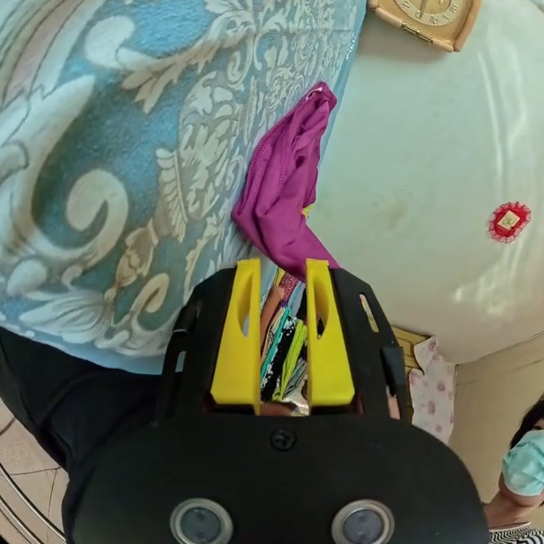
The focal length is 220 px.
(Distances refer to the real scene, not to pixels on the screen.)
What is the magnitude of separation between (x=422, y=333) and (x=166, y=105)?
10.110 ft

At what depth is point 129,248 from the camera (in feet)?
0.239

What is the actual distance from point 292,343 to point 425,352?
208.0cm

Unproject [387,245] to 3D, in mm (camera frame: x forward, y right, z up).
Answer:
(1511, 845, 192)

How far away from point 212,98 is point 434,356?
3.087 metres

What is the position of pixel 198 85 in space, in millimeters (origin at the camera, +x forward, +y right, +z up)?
(76, -34, 83)

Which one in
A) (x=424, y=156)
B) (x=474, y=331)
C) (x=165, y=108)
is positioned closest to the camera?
(x=165, y=108)

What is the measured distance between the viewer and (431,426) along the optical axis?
1.702 m

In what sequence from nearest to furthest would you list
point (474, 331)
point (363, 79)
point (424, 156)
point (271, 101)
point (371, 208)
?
point (271, 101) < point (363, 79) < point (424, 156) < point (371, 208) < point (474, 331)

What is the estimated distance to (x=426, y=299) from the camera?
1.830 m

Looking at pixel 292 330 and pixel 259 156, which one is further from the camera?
pixel 292 330

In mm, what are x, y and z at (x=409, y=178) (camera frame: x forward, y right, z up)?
(1050, 768, 523)

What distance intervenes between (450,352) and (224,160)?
12.493ft

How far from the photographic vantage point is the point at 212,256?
0.180m

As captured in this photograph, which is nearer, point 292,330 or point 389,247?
point 292,330

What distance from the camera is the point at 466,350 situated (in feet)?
7.765

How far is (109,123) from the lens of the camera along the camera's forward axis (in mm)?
43

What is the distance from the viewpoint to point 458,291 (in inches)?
62.04

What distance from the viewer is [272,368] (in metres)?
1.029

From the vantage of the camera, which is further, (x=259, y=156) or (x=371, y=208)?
(x=371, y=208)

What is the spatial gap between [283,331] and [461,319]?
210.5 centimetres

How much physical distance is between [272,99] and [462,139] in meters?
1.203

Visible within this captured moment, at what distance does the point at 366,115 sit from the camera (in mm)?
869
